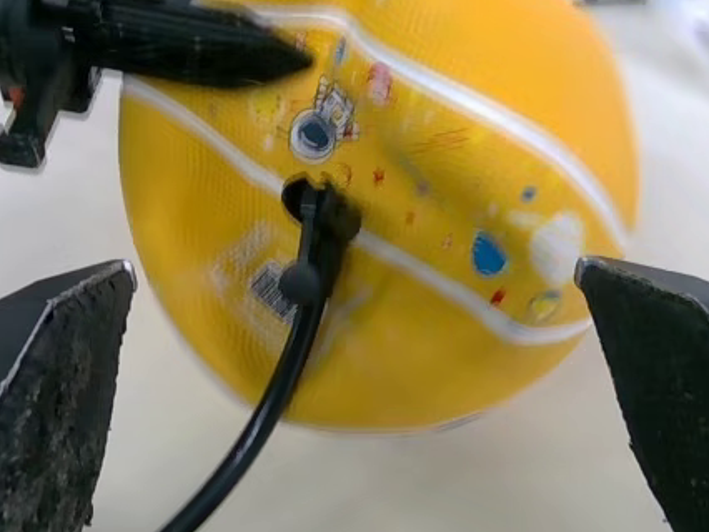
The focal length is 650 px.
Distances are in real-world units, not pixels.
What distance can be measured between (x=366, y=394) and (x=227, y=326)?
0.161 ft

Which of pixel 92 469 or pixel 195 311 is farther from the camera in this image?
pixel 195 311

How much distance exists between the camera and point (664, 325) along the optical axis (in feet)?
0.28

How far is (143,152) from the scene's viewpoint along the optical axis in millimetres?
213

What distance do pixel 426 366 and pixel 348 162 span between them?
0.216 ft

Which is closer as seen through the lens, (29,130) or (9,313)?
(9,313)

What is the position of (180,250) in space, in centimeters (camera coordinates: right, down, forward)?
(-5.8, -0.5, 21.4)

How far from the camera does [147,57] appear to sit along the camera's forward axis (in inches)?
7.71

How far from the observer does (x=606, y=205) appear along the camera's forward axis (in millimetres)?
181

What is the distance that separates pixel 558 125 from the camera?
17.6cm

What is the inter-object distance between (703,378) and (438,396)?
126 mm

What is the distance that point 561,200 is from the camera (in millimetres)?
175

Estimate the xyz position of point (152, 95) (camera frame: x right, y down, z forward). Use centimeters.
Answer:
(-6.6, -5.6, 20.8)

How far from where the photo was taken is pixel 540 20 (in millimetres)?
185

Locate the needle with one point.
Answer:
[318,216]

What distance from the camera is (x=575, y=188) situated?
175 millimetres

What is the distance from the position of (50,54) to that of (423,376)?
14.4 centimetres
